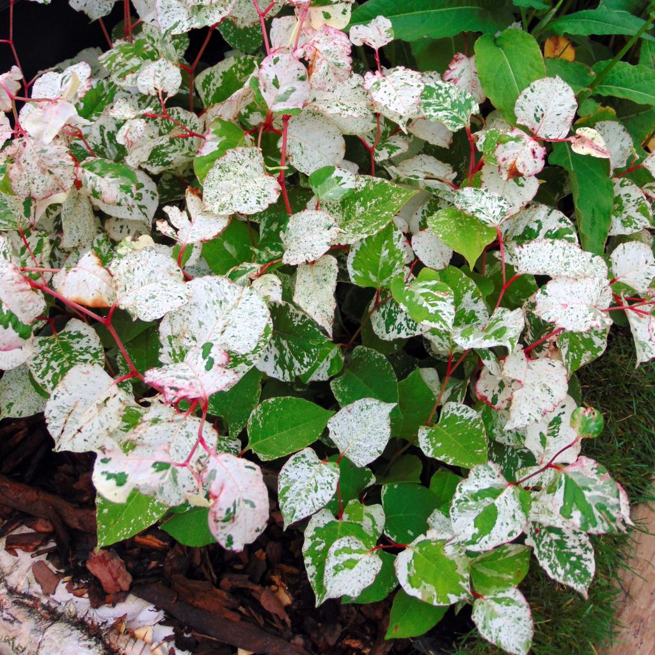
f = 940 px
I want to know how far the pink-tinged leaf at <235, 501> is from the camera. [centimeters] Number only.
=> 62.9
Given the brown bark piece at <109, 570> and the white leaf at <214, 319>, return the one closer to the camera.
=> white leaf
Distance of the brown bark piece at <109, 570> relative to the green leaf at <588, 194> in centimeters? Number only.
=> 53.6
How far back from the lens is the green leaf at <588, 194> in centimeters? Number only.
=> 81.6
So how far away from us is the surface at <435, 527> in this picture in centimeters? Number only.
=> 75.8
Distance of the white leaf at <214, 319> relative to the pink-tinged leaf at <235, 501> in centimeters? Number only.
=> 13.6
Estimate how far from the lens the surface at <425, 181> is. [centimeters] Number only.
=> 78.5
